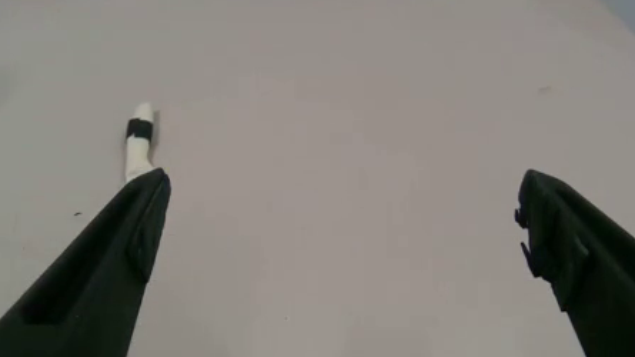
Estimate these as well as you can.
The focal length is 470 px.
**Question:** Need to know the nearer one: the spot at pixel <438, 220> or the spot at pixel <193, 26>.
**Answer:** the spot at pixel <438, 220>

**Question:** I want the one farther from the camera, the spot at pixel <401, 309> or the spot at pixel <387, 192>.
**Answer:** the spot at pixel <387, 192>

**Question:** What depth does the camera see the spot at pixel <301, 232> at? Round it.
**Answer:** about 13 inches

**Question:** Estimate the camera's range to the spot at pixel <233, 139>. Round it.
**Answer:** about 16 inches

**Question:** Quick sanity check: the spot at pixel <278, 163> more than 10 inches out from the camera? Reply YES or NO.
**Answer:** YES

